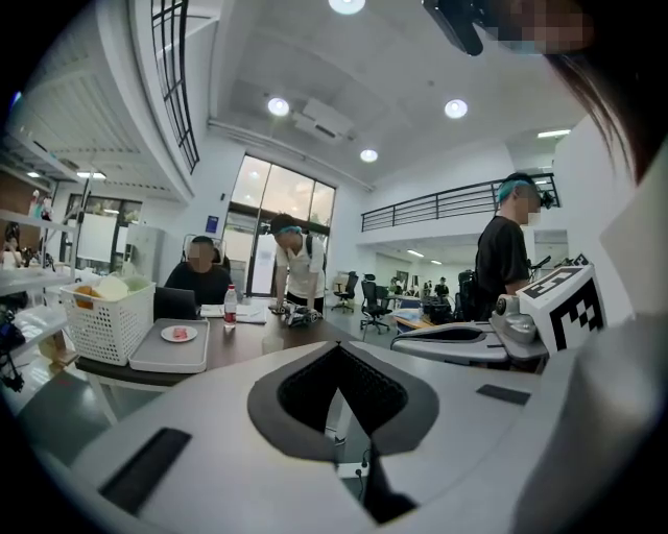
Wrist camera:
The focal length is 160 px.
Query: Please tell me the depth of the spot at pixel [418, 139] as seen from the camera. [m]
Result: I'd say 3.41 m.
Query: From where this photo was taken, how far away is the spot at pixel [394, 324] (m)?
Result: I'd estimate 3.41 m.
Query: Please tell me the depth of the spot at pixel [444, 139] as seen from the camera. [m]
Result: Roughly 3.05 m.
